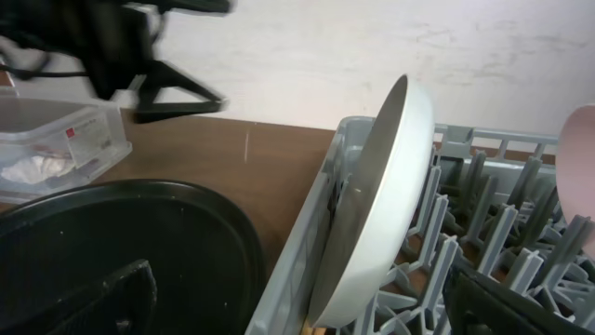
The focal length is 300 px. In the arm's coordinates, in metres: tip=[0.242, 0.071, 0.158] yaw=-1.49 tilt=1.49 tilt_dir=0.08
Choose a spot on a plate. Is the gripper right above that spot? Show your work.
Plate: pixel (376, 205)
Going straight down, the gripper lands: below the image
Error right in the image ≈ 0.038 m
Error up in the image ≈ 0.050 m
Image right, in the arm's axes = (cos(yaw), sin(yaw)) = (cos(-1.49), sin(-1.49)) = (0.081, -0.997)
Image up, in the arm's axes = (-sin(yaw), cos(yaw)) = (0.997, 0.081)
Move = error right · image right + error up · image up = 0.038 · (0.081, -0.997) + 0.050 · (0.997, 0.081) = (0.053, -0.034) m
Goal = tip + move = (0.242, 0.071) + (0.053, -0.034) = (0.295, 0.037) m
Distance to move = √(0.053² + (-0.034)²) = 0.063 m
Lined up (within 0.02 m)? 0.063 ≥ 0.02, so no
